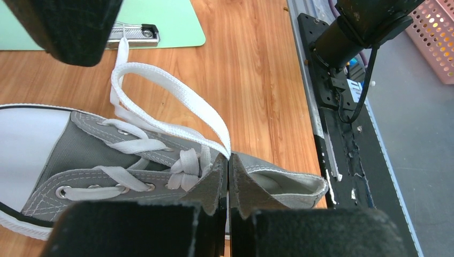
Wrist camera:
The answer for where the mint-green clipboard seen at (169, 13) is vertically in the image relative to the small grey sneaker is up.
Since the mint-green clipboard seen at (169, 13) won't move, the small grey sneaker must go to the right in the image to meet it.
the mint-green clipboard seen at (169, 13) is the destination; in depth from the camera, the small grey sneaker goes farther
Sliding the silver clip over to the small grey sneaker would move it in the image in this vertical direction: down.
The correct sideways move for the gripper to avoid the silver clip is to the right.
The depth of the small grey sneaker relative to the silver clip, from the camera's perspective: closer.
